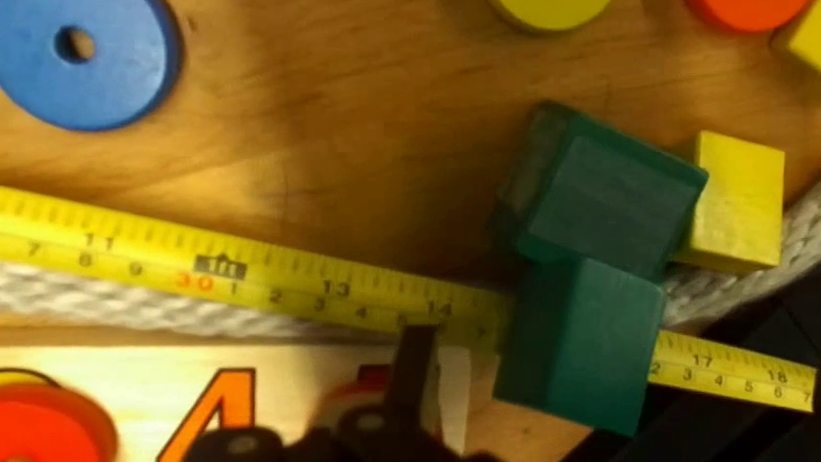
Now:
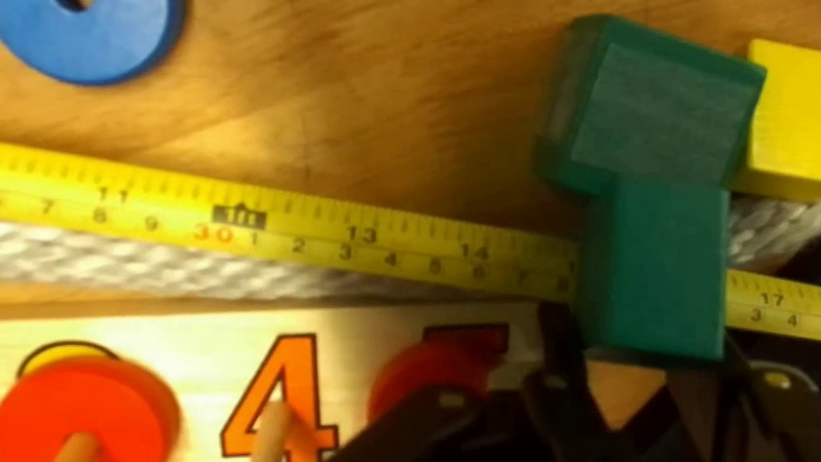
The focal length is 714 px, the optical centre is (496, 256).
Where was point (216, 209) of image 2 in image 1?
[199, 258]
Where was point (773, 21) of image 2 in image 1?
[721, 110]
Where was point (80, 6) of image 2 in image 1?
[79, 58]
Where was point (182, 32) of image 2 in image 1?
[175, 85]
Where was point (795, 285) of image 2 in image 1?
[723, 347]
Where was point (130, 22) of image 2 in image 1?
[128, 77]
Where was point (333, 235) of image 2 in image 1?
[309, 288]
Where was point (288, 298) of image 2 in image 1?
[258, 337]
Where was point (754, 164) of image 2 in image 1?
[694, 244]
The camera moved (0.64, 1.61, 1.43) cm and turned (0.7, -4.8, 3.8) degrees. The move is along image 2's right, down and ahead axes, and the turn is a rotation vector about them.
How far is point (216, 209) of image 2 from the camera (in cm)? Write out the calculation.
Same point in image 1: (199, 258)
Lens distortion: small
Without the rotation = (199, 258) rotated by (-0.7, 4.8, -3.8) degrees = (268, 284)
Disparity in y = 284 - 209 = 75 px
Pixels from centre = 284 - 256 = 28 px
Depth = (focal length * move down - pixels from centre * move ahead) / disparity = (714 * 1.61 - 28 * 1.43) / 75 = (1149.54 - 40.04) / 75 = 1109.5 / 75 = 14.8 cm
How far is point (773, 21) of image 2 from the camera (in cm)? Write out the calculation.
Same point in image 1: (721, 110)
Lens distortion: small
Without the rotation = (721, 110) rotated by (-0.7, 4.8, -3.8) degrees = (778, 98)
Disparity in y = 98 - 21 = 77 px
Pixels from centre = 98 - 256 = -158 px
Depth = (focal length * move down - pixels from centre * move ahead) / disparity = (714 * 1.61 - (-158) * 1.43) / 77 = (1149.54 - (-225.94)) / 77 = 1375.48 / 77 = 17.9 cm
